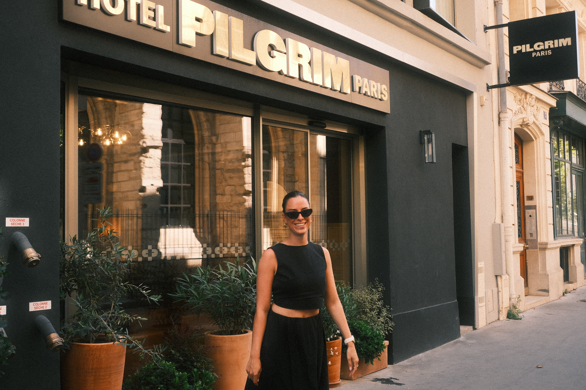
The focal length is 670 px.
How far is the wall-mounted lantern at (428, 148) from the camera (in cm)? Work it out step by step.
Edge pixels: (426, 130), (428, 162)
Physical size ≈ 39.3 cm
Size in pixels = √((428 − 426)² + (162 − 130)²) = 32 px
Distance from the camera = focal length × physical size / size in pixels = 670 × 39.3 / 32 = 822.8 cm
